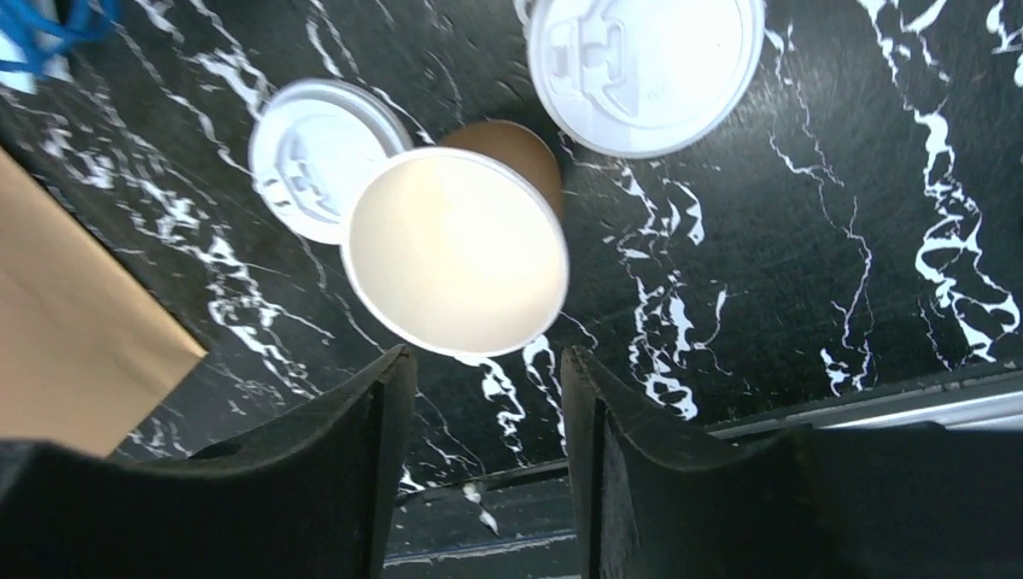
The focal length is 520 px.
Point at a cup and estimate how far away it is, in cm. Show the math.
Location: (452, 247)
Endpoints: (341, 254), (561, 231)
Size in pixels = √((561 - 341)² + (254 - 231)²) = 221 px
Physical size ≈ 8.5 cm
Depth = focal length × physical size / size in pixels = 520 × 8.5 / 221 = 20.0 cm
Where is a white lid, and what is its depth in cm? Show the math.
Location: (641, 63)
Endpoints: (533, 79), (750, 79)
Size in pixels = 750 - 533 = 217 px
Physical size ≈ 8.3 cm
Depth = focal length × physical size / size in pixels = 520 × 8.3 / 217 = 19.9 cm
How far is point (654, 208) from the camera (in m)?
0.266
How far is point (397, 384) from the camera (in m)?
0.121
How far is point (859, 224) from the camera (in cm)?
25.0
